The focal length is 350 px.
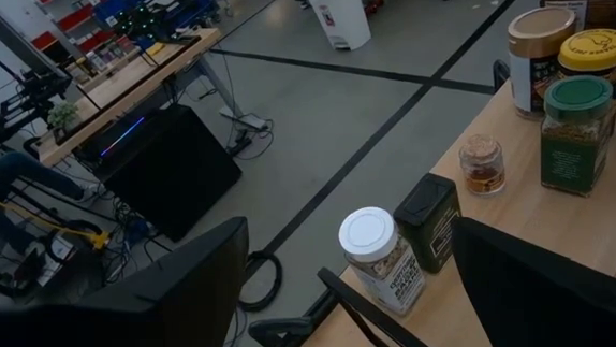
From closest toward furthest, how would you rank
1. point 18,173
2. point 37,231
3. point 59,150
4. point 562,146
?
point 562,146 < point 59,150 < point 18,173 < point 37,231

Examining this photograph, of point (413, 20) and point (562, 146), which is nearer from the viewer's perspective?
point (562, 146)

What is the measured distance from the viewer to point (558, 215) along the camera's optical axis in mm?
314

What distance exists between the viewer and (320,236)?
164.4 cm

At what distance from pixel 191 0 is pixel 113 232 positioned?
5.257 feet

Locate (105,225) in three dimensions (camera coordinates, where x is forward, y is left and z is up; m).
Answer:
(2.266, 1.300, -0.332)

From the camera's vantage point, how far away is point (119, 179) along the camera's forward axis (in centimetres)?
177.0

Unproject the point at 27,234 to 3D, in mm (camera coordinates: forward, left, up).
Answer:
(2311, 1832, -400)

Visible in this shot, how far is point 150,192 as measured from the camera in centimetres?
189.4

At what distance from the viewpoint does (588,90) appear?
0.870ft

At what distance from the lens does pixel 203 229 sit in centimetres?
207.8

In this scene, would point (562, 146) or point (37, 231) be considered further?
point (37, 231)

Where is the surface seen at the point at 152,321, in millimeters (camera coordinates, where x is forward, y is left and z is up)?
(58, 26, -25)

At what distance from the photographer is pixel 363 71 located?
2552 mm

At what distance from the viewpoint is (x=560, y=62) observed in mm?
312

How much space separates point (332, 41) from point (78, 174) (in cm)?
232.9

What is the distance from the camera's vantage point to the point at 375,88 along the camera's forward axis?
2320mm

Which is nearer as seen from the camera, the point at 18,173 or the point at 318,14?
the point at 18,173

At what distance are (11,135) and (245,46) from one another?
264.0 cm

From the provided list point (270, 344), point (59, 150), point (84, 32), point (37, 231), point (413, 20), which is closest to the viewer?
point (270, 344)

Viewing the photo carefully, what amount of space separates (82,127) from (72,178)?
43.06 inches

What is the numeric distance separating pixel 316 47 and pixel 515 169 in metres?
3.081

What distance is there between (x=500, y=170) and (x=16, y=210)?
2.732 m
